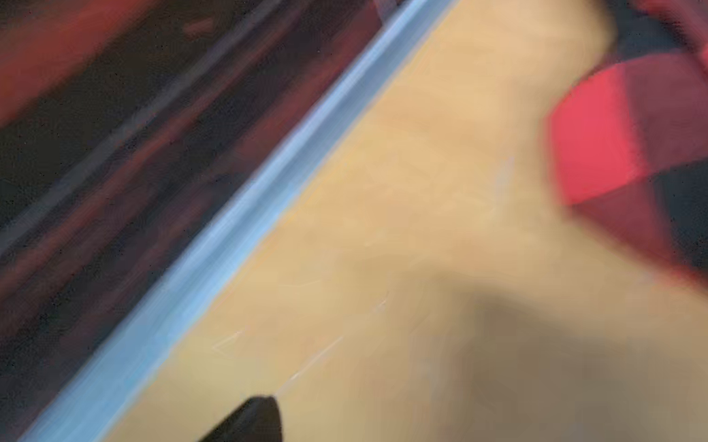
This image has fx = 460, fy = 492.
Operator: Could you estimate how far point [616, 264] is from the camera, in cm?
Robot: 17.2 cm
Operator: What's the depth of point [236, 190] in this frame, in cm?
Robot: 30.8 cm
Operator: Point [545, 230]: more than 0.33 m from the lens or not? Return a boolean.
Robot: False
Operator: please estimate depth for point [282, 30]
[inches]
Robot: 12.1 in
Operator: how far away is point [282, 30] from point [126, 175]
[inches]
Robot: 4.6 in
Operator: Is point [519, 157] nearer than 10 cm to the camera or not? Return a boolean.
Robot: False
